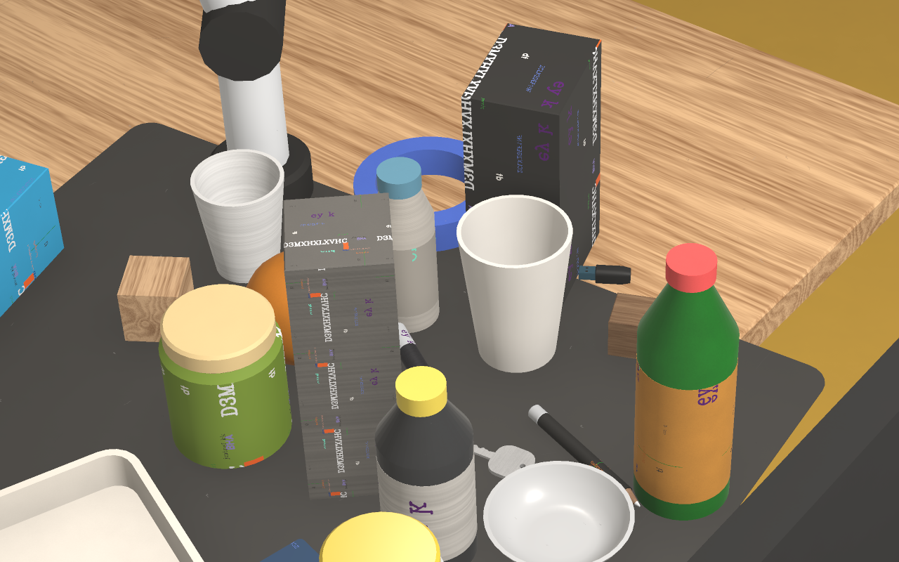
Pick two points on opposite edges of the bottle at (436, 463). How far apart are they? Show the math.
Actual size ~ 5.8 cm
Edge pixels: (377, 466), (474, 462)
Size in the image = sqrt((474 - 377)**2 + (466 - 462)**2) = 97 px
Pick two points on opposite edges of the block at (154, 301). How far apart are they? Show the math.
Actual size ~ 5.9 cm
Edge pixels: (153, 341), (156, 256)
Size in the image = sqrt((156 - 153)**2 + (341 - 256)**2) = 85 px
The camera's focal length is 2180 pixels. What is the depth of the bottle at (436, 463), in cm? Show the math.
Distance from the camera = focal length * actual size / size in the image = 2180 * 5.8 / 97 = 130.4 cm
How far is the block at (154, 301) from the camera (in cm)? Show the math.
Distance from the camera = focal length * actual size / size in the image = 2180 * 5.9 / 85 = 151.3 cm
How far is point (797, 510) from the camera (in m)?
0.75
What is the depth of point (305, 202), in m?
1.32
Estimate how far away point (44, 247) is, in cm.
157.7
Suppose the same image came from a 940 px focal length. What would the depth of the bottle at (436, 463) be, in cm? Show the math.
Distance from the camera = focal length * actual size / size in the image = 940 * 5.8 / 97 = 56.2 cm
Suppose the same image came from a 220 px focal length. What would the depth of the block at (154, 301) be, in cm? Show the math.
Distance from the camera = focal length * actual size / size in the image = 220 * 5.9 / 85 = 15.3 cm
